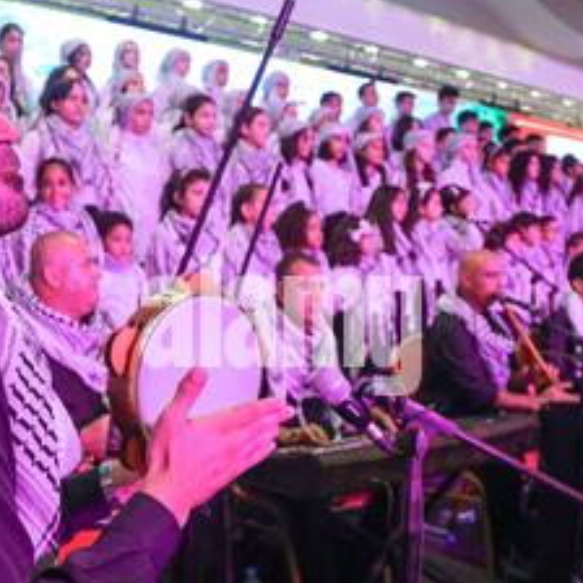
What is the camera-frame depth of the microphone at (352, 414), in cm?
162.2
